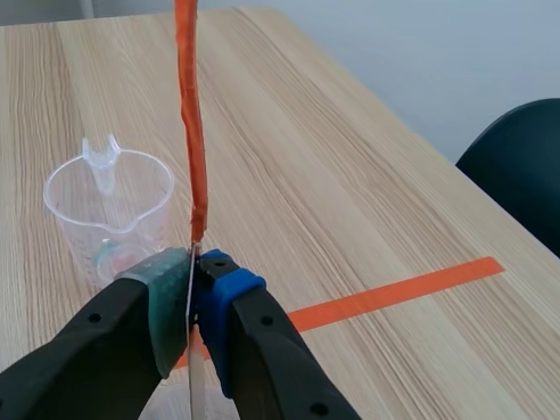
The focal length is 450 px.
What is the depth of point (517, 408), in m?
0.324
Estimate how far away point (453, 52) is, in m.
0.882
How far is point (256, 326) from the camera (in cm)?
8.7
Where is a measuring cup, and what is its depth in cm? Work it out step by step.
Pixel: (107, 197)
Opposite edges: (63, 233), (166, 166)
Size in the image = √((166 − 63)² + (233 − 166)²) = 123 px
True size ≈ 9.5 cm
Depth = focal length × true size ÷ size in the image = 450 × 9.5 ÷ 123 = 34.8 cm
